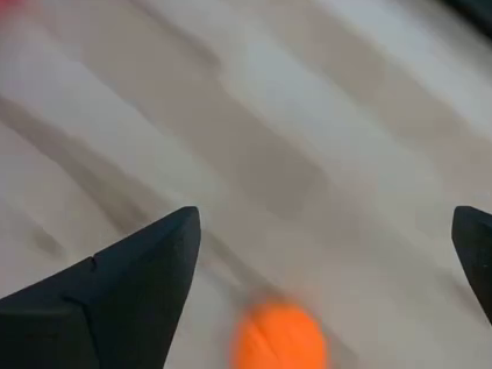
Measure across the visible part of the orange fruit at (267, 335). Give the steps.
Physical size ≈ 4.6 cm
Edges: (237, 335), (322, 335)
Size in the image = 322 - 237 = 85 px
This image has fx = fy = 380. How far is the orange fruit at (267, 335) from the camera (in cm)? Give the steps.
Distance = focal length * physical size / size in the image = 380 * 4.6 / 85 = 20.6 cm
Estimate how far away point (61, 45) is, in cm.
23.4
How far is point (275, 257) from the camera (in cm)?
23.2
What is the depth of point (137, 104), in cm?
23.4
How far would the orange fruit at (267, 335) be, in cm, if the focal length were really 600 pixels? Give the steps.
Distance = focal length * physical size / size in the image = 600 * 4.6 / 85 = 32.5 cm
